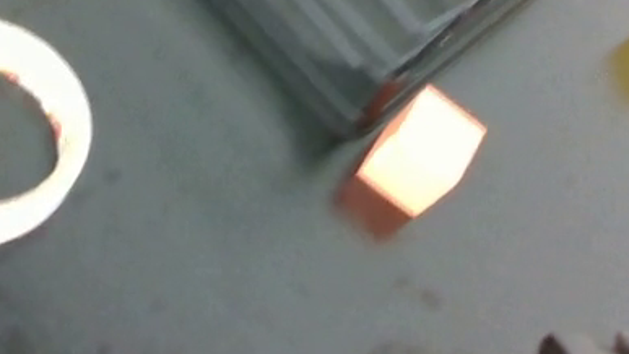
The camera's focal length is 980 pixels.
- estimated depth of the orange cube: 0.45 meters
- the orange cube grip opening: 0.04 meters
- the orange cube measured length: 0.07 meters
